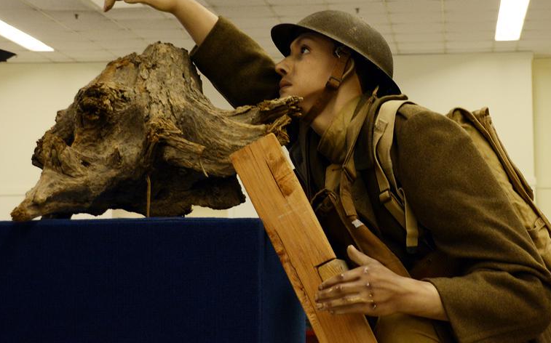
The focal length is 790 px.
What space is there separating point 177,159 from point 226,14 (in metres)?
8.62

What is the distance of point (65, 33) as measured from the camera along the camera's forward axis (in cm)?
1129

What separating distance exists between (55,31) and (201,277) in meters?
10.3

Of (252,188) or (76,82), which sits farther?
(76,82)

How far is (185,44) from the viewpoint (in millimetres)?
12158

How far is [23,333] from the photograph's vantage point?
1633 mm

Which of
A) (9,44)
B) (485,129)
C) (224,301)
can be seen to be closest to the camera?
(224,301)

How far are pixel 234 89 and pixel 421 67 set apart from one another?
34.4 ft

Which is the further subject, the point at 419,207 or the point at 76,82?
the point at 76,82

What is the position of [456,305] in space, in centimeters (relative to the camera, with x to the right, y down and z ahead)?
(37, 27, 159)

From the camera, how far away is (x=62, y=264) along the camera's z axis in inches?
63.9

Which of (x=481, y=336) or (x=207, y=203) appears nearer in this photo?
(x=481, y=336)

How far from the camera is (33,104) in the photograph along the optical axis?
13.5 metres

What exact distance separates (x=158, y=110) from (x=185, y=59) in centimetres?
23

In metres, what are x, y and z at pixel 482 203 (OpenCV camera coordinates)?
(0.43, 0.07, 1.64)

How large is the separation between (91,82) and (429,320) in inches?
37.9

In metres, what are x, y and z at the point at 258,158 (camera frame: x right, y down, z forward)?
(-0.04, -0.03, 1.61)

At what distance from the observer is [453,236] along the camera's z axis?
65.0 inches

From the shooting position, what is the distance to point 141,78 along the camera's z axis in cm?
192

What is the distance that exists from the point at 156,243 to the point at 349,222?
17.0 inches

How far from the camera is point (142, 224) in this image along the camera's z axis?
62.2 inches

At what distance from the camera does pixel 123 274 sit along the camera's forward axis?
1589 millimetres

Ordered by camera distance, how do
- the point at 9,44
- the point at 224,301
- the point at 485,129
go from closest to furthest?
the point at 224,301 → the point at 485,129 → the point at 9,44
